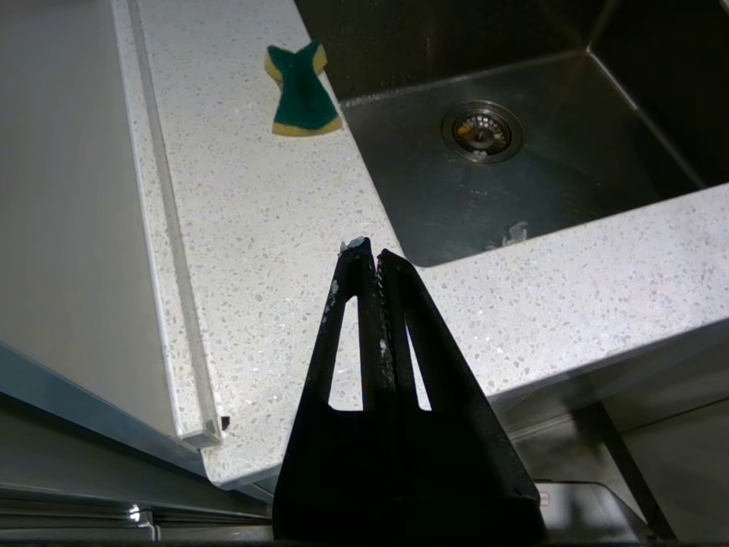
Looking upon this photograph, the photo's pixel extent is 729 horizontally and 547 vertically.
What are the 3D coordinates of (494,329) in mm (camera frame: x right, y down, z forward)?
(90, 39, 346)

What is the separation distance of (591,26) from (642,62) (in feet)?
0.346

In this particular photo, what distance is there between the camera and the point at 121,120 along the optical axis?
0.995 feet

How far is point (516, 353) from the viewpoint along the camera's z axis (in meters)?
0.339

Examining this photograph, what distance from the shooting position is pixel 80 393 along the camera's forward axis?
155 millimetres

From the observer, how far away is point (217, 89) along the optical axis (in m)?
0.414

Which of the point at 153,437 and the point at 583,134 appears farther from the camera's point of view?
the point at 583,134

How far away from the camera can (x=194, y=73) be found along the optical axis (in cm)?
41.7

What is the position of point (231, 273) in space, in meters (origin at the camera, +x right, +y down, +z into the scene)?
(-0.093, 0.000, 0.338)

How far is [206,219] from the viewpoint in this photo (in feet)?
1.161

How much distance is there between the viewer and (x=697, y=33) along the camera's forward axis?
1.981 ft

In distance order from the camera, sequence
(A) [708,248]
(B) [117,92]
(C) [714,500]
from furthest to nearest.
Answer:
(C) [714,500], (A) [708,248], (B) [117,92]

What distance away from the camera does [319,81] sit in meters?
0.419

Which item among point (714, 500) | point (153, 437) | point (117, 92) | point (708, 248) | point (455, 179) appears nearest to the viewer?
point (153, 437)

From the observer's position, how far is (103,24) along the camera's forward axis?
327 mm

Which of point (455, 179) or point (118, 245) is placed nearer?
point (118, 245)

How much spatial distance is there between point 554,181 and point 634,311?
0.385 meters

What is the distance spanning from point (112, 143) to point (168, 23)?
233 mm

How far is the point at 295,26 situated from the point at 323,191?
196mm

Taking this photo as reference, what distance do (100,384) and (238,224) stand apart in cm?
20.3

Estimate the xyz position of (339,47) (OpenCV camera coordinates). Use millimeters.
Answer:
(-35, -305, 662)

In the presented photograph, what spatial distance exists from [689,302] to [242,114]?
376mm

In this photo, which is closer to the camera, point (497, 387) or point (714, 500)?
point (497, 387)
